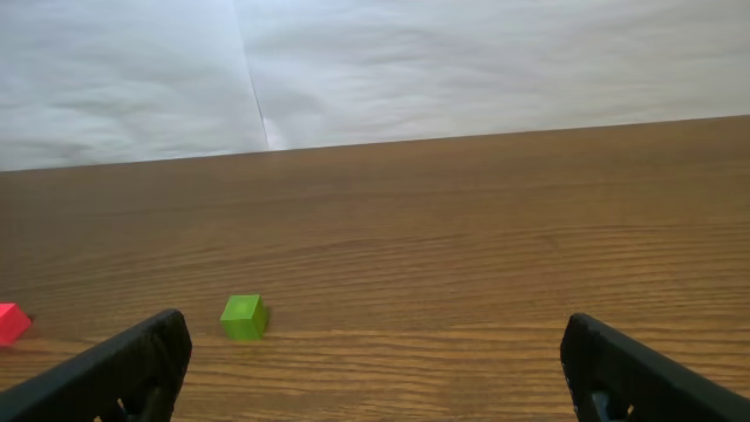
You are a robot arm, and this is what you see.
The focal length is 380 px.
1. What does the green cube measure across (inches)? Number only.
1.4
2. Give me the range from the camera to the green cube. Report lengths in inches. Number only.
12.0
